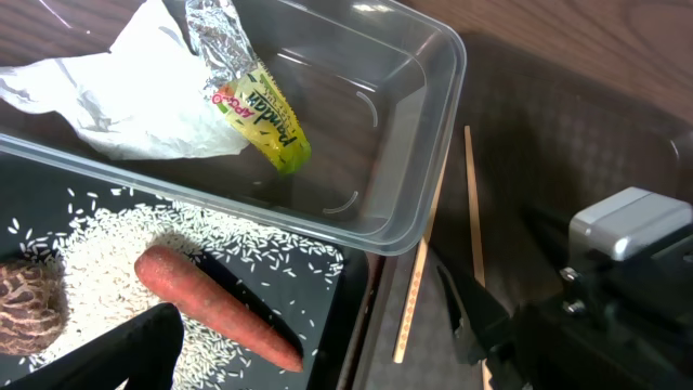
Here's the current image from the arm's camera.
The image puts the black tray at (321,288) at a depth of 26.9 cm.
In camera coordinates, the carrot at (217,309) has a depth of 22.8 cm.
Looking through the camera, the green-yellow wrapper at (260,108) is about 23.4 cm away.
